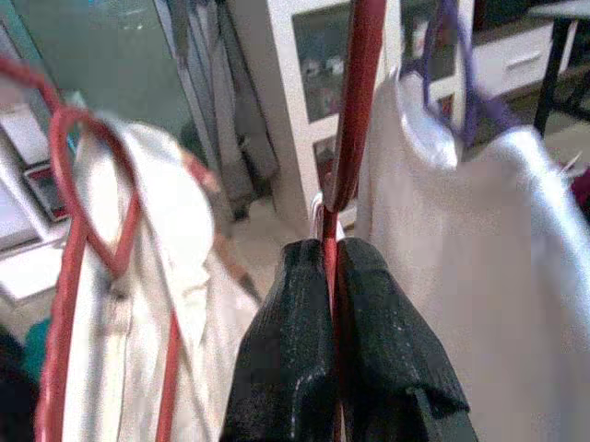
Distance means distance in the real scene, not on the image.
the spot at pixel 571,98–the spot at pixel 417,358 distance: 109.6 centimeters.
distance camera to the spot at pixel 199,60: 117.3 centimeters.
Euclidean the spot at pixel 116,288–the spot at pixel 362,274: 19.3 centimeters.
the spot at pixel 116,288 or the spot at pixel 288,313 farther away: The spot at pixel 116,288.
the spot at pixel 571,98 camera distance: 89.8 centimeters.
farther from camera (the spot at pixel 287,16 vs the spot at pixel 362,274): The spot at pixel 287,16.
the spot at pixel 417,358 camera distance: 6.0 centimeters.
